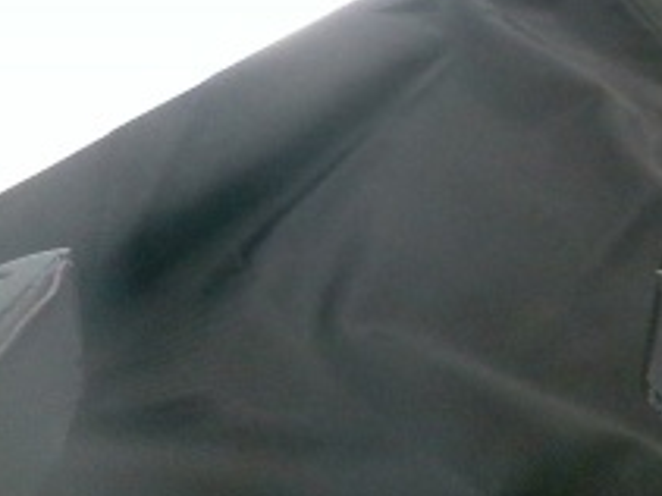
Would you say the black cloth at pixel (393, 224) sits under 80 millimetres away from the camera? No
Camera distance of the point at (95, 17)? 235 millimetres
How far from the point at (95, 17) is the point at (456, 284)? 159 millimetres
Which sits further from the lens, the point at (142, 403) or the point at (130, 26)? The point at (130, 26)
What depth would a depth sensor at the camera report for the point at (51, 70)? 219 millimetres
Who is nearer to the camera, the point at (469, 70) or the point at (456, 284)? The point at (456, 284)
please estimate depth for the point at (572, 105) 200 millimetres
